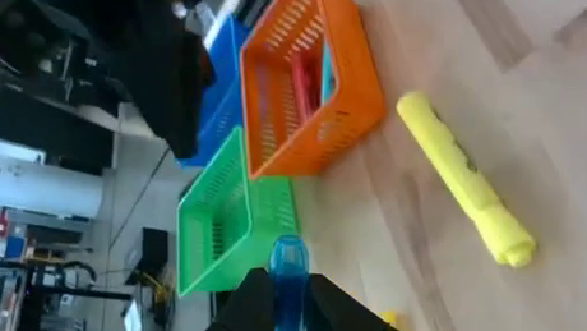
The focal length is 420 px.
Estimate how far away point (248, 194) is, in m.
0.327
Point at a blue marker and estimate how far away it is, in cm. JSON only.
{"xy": [291, 257], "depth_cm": 10.0}
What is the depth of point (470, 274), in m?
0.215
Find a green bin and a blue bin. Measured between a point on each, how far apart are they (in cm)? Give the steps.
Green bin: at (236, 210), depth ≈ 45.9 cm
Blue bin: at (222, 110), depth ≈ 41.8 cm
Gap in the image plane ≈ 10.1 cm
Depth gap = 45.9 - 41.8 = 4.1 cm
Straight-line distance = √(gap in the image plane² + depth gap²) = √(10.1² + 4.1²) = 10.9 cm
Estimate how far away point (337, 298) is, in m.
0.088
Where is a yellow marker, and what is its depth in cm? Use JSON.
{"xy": [509, 240], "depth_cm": 18.5}
